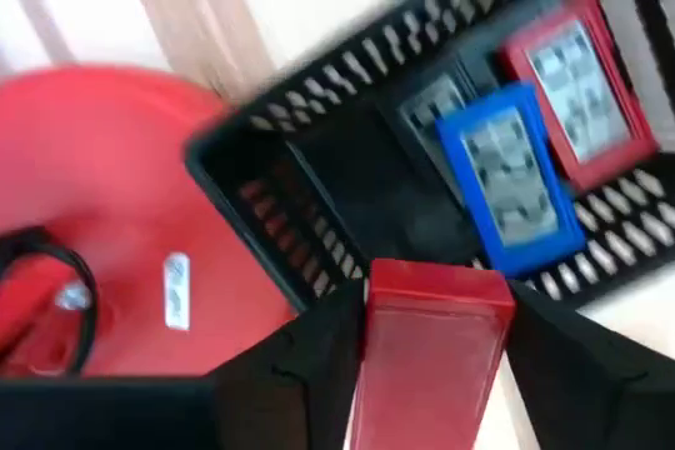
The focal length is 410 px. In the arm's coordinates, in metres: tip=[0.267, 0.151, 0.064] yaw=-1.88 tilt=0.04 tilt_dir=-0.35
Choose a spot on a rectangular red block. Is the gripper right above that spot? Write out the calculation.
Rectangular red block: pixel (435, 350)
Where the gripper would land: (434, 295)
Gap right in the picture ≈ -0.001 m
Gap up in the picture ≈ -0.003 m
Picture right, in the arm's axes = (cos(yaw), sin(yaw)) = (cos(-1.88), sin(-1.88)) = (-0.304, -0.953)
Picture up, in the arm's axes = (-sin(yaw), cos(yaw)) = (0.953, -0.304)
Move = gap right · picture right + gap up · picture up = -0.001 · (-0.304, -0.953) + (-0.003) · (0.953, -0.304) = (-0.003, 0.002) m
Target = tip + move = (0.267, 0.151) + (-0.003, 0.002) = (0.264, 0.153) m
Distance to move = √((-0.003)² + 0.002²) = 0.004 m
Lined up (within 0.02 m)? 0.004 < 0.02, so yes
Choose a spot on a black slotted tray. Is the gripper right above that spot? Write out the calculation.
Black slotted tray: pixel (295, 163)
Where the gripper would land: (434, 295)
Gap right in the picture ≈ -0.051 m
Gap up in the picture ≈ 0.025 m
Picture right, in the arm's axes = (cos(yaw), sin(yaw)) = (cos(-1.88), sin(-1.88)) = (-0.304, -0.953)
Picture up, in the arm's axes = (-sin(yaw), cos(yaw)) = (0.953, -0.304)
Move = gap right · picture right + gap up · picture up = -0.051 · (-0.304, -0.953) + 0.025 · (0.953, -0.304) = (0.039, 0.041) m
Target = tip + move = (0.267, 0.151) + (0.039, 0.041) = (0.306, 0.192) m
Distance to move = √(0.039² + 0.041²) = 0.057 m
Lined up (within 0.02 m)? 0.057 ≥ 0.02, so no
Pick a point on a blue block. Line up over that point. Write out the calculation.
Blue block: pixel (508, 175)
Where the gripper would land: (434, 295)
Gap right in the picture ≈ 0.030 m
Gap up in the picture ≈ 0.024 m
Picture right, in the arm's axes = (cos(yaw), sin(yaw)) = (cos(-1.88), sin(-1.88)) = (-0.304, -0.953)
Picture up, in the arm's axes = (-sin(yaw), cos(yaw)) = (0.953, -0.304)
Move = gap right · picture right + gap up · picture up = 0.030 · (-0.304, -0.953) + 0.024 · (0.953, -0.304) = (0.014, -0.036) m
Target = tip + move = (0.267, 0.151) + (0.014, -0.036) = (0.281, 0.115) m
Distance to move = √(0.014² + (-0.036)²) = 0.039 m
Lined up before moving (within 0.02 m)? 0.039 ≥ 0.02, so no
